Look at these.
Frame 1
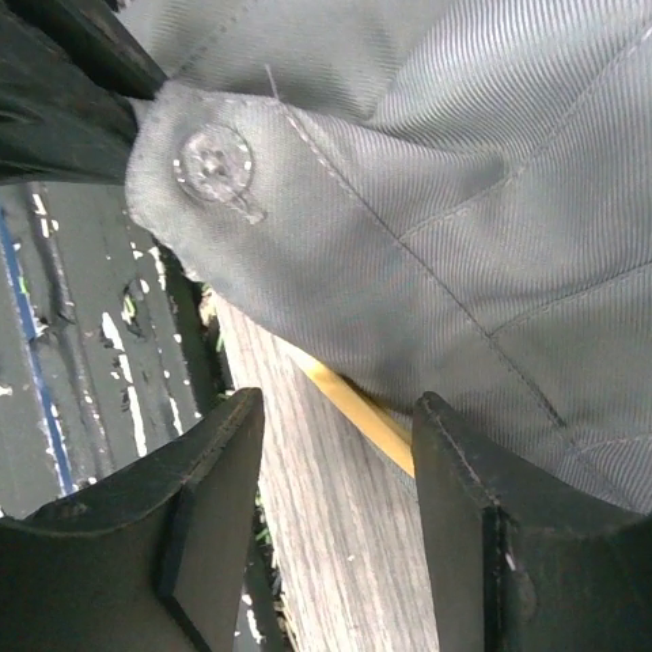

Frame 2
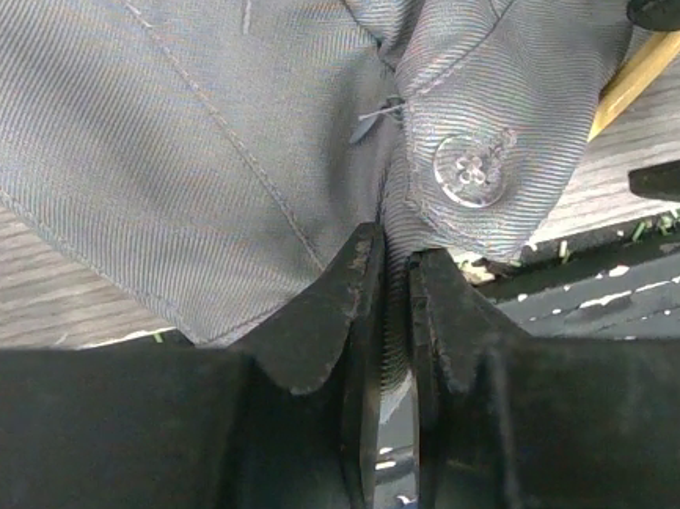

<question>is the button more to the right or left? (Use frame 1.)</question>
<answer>left</answer>
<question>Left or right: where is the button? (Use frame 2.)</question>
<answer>right</answer>
